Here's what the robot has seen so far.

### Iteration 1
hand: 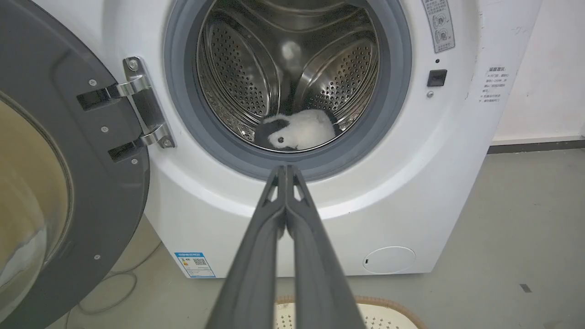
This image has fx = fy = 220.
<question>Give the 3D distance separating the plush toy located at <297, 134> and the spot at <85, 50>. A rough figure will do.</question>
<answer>39 cm.</answer>
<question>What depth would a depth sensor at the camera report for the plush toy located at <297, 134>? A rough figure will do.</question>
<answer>54 cm.</answer>

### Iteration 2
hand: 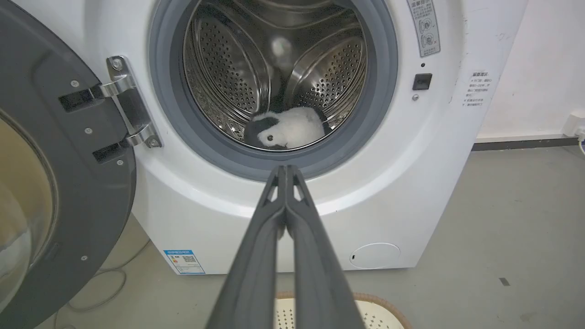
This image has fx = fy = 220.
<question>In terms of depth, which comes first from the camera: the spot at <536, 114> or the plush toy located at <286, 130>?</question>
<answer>The plush toy located at <286, 130>.</answer>
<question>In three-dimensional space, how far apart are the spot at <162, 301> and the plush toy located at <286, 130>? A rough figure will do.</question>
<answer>53 cm.</answer>
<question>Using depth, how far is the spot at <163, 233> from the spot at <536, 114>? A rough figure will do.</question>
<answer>137 cm.</answer>
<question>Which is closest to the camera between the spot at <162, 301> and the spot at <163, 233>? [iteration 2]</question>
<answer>The spot at <163, 233>.</answer>
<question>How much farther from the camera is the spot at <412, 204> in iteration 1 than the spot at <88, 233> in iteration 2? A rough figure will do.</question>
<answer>8 cm.</answer>
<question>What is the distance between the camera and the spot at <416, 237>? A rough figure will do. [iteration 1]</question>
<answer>45 cm.</answer>
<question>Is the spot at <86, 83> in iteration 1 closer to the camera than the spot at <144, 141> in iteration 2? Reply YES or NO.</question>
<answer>YES.</answer>
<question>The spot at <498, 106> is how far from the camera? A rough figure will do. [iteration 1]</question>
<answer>30 cm.</answer>
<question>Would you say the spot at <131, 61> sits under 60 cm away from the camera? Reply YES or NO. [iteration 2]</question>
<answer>YES.</answer>
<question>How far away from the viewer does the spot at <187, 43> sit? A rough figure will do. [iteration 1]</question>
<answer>29 cm.</answer>
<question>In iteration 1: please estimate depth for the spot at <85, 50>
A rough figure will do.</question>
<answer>25 cm.</answer>
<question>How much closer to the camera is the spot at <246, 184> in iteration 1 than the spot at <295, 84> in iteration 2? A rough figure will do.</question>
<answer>20 cm.</answer>
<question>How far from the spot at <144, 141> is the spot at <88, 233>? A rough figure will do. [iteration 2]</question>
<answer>15 cm.</answer>
